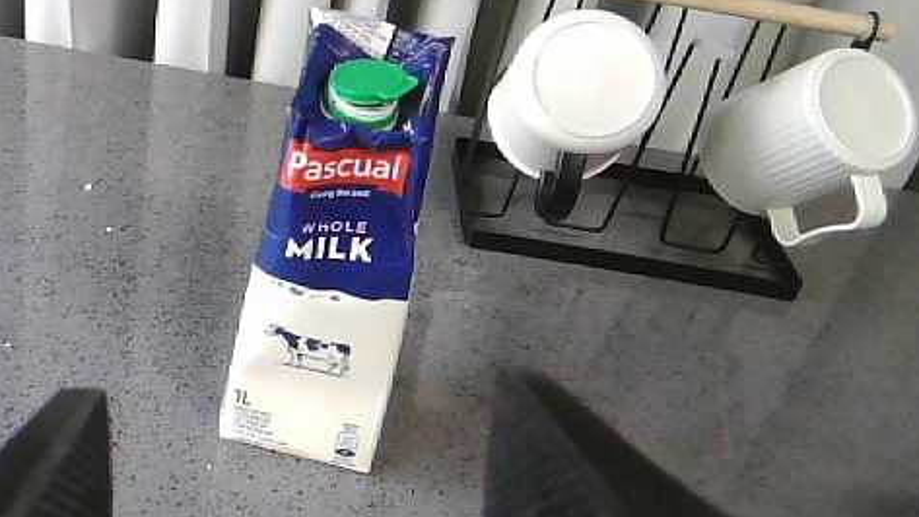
Q: If the image were rotated 180 degrees in its own plane, which side of the cup seen at (x=578, y=96) would the green cap seen at (x=366, y=86) be on, right or left? Return JSON.
A: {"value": "right"}
Q: Is the statement that the green cap seen at (x=366, y=86) outsizes the cup seen at (x=578, y=96) in real life untrue? Return JSON.
A: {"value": "yes"}
Q: If the cup seen at (x=578, y=96) slid into the green cap seen at (x=366, y=86), which way would the green cap seen at (x=366, y=86) get knocked from the camera's view, left or right? Return JSON.
A: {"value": "left"}
Q: In a camera frame with z pointing forward, is the z-offset from the green cap seen at (x=366, y=86) to the cup seen at (x=578, y=96) negative or positive? Return JSON.
A: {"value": "positive"}
Q: A case fits the green cap seen at (x=366, y=86) snugly. Would there be room to spare if the cup seen at (x=578, y=96) were put in it instead? Return JSON.
A: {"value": "no"}
